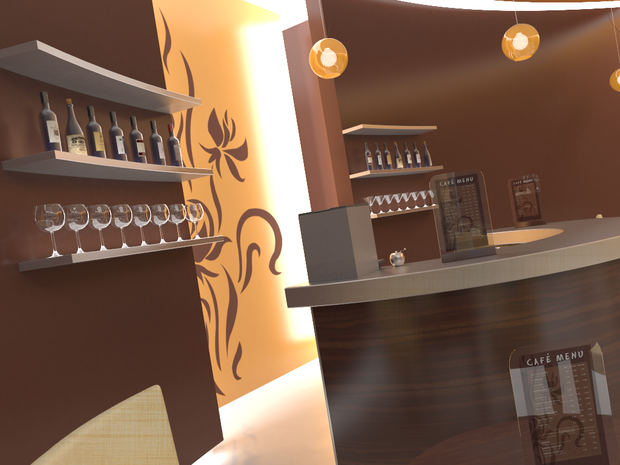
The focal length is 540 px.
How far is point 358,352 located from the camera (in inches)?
96.5

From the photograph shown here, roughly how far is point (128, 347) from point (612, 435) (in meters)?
2.30

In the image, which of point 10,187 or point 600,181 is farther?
point 600,181

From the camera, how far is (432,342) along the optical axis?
92.5 inches

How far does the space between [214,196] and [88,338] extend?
241 centimetres

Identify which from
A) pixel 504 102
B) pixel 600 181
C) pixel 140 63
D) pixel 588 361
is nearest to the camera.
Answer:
pixel 588 361

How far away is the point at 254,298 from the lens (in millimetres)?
5061

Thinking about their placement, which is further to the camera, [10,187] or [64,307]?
[64,307]

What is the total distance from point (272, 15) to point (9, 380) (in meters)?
4.90

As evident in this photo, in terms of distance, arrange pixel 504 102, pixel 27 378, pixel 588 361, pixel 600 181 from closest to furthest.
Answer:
pixel 588 361 < pixel 27 378 < pixel 504 102 < pixel 600 181

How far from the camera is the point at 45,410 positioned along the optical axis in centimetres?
221

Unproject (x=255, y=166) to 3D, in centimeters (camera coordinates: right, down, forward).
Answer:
(-54, -66, 533)

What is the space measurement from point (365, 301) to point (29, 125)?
169 centimetres

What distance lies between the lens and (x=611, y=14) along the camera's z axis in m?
7.62

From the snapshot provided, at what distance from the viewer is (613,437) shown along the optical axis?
3.95ft

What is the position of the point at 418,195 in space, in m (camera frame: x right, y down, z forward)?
(1.22, -0.42, 6.04)

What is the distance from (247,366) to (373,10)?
13.0ft

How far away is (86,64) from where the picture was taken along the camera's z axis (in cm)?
245

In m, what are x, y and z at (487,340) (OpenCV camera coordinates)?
(0.77, 0.47, 2.33)

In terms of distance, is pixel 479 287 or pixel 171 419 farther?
pixel 171 419

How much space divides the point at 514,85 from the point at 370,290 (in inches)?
224

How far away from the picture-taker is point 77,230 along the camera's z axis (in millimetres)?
2399

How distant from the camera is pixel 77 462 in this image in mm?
1143
